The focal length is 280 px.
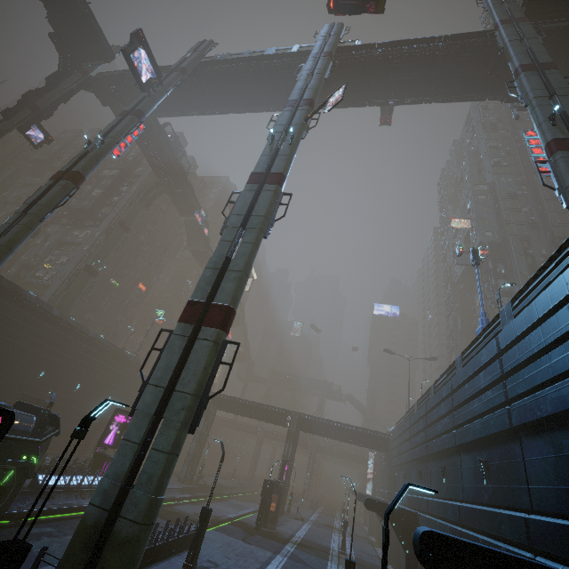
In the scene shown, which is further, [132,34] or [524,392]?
[132,34]

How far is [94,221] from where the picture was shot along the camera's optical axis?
171 ft

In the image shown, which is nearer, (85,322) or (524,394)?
(524,394)

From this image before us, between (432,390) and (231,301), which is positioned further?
(432,390)

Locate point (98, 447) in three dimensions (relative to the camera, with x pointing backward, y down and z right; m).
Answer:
(-26.58, 15.24, -17.40)

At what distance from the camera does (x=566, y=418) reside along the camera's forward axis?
25.4 feet

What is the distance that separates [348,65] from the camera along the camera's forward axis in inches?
1171

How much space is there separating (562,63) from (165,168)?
49.5 meters

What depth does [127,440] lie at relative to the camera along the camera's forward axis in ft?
31.0

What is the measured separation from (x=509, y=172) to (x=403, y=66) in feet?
117

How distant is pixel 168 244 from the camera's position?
64.7 metres

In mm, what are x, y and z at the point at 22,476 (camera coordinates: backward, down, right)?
(-15320, 10317, -14099)

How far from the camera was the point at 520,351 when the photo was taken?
9891 millimetres

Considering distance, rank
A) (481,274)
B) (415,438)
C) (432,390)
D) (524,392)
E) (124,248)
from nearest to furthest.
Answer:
(524,392) < (432,390) < (415,438) < (481,274) < (124,248)

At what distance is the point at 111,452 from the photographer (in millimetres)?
43344

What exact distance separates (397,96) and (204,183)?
184ft

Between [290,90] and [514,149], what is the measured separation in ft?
165

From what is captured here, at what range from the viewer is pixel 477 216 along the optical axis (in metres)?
48.1

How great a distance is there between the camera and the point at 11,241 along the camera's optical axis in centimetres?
1720

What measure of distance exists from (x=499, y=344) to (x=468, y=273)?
47216 millimetres

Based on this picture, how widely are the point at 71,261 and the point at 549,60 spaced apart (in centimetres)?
5881

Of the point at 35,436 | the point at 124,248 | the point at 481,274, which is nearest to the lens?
the point at 35,436

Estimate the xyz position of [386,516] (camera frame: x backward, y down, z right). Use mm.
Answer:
(-5453, 4439, 1951)
